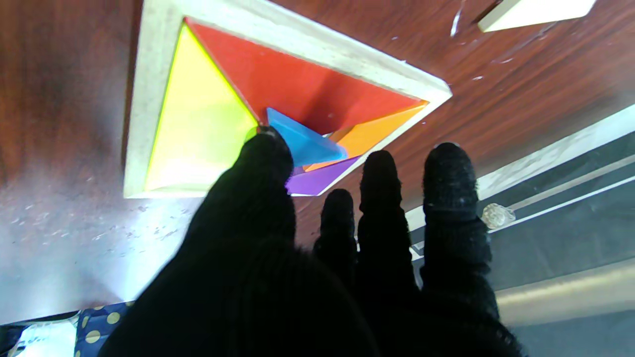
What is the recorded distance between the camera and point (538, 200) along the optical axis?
0.40 meters

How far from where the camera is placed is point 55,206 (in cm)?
17.1

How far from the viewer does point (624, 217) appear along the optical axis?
332 millimetres

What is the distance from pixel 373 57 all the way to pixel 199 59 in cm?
7.8

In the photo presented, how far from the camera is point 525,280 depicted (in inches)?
16.31

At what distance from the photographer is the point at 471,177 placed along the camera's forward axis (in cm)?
9.8

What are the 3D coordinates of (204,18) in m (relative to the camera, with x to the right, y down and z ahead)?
(-0.038, -0.051, 0.088)

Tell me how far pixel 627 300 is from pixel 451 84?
1.316 ft

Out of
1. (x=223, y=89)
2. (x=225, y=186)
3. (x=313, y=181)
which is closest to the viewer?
(x=225, y=186)

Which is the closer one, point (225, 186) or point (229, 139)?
point (225, 186)

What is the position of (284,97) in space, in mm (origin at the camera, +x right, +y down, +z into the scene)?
(-17, -37, 130)

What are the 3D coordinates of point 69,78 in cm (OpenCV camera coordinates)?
(-9.6, -3.7, 10.2)

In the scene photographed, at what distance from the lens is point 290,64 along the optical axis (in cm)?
11.4

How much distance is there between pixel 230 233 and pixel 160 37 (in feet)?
0.24

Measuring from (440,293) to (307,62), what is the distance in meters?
0.10

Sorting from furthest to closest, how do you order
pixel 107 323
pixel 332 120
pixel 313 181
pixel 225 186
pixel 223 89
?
pixel 107 323
pixel 313 181
pixel 332 120
pixel 223 89
pixel 225 186

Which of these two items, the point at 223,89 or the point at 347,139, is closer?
the point at 223,89

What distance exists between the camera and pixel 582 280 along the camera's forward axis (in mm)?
363

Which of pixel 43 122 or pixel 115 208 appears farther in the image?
pixel 115 208

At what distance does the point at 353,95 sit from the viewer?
0.471 feet

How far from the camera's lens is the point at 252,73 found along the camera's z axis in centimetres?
11.2

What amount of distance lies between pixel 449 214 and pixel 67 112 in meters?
0.16

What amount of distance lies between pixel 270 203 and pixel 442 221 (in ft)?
0.22
